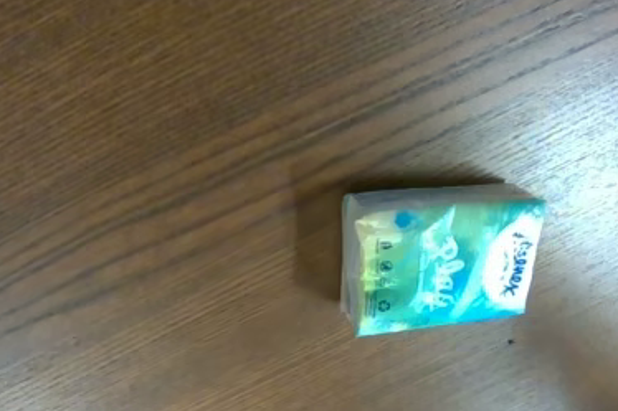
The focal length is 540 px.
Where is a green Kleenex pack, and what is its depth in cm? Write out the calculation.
Position in the image: (438, 243)
Opposite edges: (440, 189), (447, 324)
Size in pixels = √((447 - 440)² + (324 - 189)²) = 135 px
True size ≈ 5.3 cm
Depth = focal length · true size / size in pixels = 540 · 5.3 / 135 = 21.2 cm
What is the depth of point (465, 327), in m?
0.254
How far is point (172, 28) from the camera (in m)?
0.174
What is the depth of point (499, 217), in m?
0.199
